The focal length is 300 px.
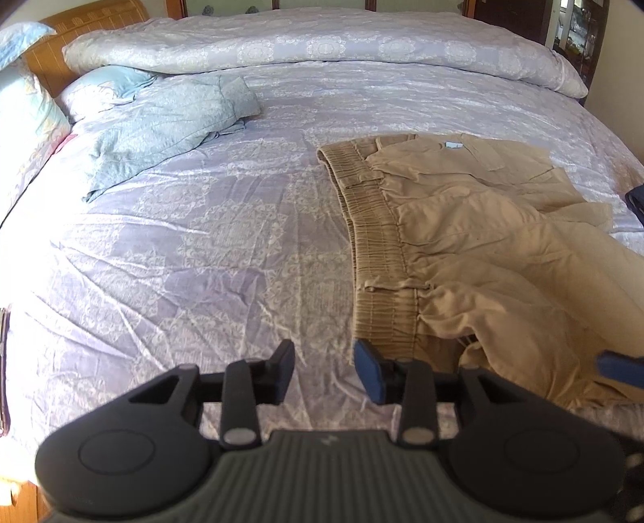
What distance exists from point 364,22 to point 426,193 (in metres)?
0.901

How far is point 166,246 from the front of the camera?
267 mm

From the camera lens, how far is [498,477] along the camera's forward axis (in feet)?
0.135

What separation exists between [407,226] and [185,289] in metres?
0.191

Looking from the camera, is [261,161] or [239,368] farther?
[261,161]

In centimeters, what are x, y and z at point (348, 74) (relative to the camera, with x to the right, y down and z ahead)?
(5.9, -43.3, 59.8)

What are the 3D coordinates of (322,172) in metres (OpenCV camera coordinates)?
(0.000, -0.101, 0.332)

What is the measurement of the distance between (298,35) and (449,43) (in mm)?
421

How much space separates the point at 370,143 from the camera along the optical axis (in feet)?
1.013

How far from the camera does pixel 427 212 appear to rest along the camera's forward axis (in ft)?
0.804

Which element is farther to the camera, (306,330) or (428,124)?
(428,124)

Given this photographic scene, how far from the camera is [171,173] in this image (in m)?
0.350

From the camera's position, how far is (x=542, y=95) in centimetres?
65.4

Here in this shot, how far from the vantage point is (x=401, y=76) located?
598 millimetres

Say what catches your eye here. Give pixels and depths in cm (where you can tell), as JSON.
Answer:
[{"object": "wooden headboard", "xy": [79, 30]}, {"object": "rolled duvet", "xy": [321, 43], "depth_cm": 64.9}, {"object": "elastic waistband", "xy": [373, 224], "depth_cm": 24.5}, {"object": "lilac bed sheet", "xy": [180, 262], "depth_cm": 25.3}, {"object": "crumpled light blue blanket", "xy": [168, 124], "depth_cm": 36.9}]

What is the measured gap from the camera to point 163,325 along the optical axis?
0.210m

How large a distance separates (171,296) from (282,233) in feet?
0.372
